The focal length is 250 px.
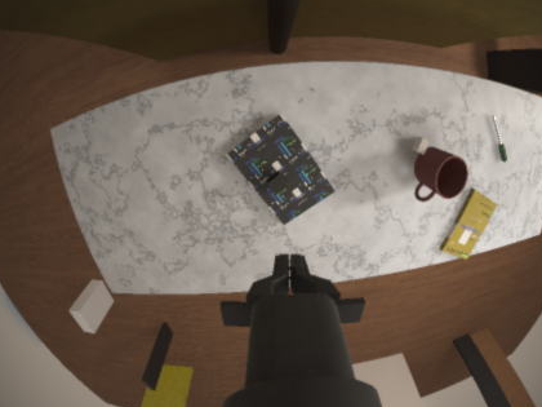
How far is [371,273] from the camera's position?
1.915 feet

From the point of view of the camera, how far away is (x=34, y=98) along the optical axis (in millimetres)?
1086

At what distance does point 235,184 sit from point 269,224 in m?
0.113

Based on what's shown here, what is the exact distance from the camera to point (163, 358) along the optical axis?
5.299 feet

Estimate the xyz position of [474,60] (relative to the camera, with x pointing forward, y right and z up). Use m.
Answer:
(1.014, 1.297, 0.951)

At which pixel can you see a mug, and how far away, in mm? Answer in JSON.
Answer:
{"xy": [447, 176], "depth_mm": 457}

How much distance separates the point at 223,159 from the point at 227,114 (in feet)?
0.291

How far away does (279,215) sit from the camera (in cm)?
50.0

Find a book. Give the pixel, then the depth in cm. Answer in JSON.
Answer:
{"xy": [285, 159], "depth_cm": 45.6}

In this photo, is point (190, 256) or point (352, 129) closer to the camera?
point (352, 129)

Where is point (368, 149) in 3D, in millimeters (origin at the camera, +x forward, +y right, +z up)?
(462, 195, 111)

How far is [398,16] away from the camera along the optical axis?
66.7 centimetres

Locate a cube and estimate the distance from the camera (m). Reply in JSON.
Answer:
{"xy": [278, 182], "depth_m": 0.444}

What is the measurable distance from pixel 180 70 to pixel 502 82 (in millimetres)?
1940

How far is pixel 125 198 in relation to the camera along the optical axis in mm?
502

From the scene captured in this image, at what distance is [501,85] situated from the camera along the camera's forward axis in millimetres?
378

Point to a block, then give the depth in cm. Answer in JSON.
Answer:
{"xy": [421, 145], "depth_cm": 43.2}

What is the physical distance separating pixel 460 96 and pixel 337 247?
46.4cm

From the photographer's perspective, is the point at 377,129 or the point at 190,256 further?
the point at 190,256

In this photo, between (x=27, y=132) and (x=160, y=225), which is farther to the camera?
(x=27, y=132)

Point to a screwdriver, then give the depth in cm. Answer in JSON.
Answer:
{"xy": [501, 144], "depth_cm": 42.5}

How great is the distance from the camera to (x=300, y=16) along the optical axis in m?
0.748
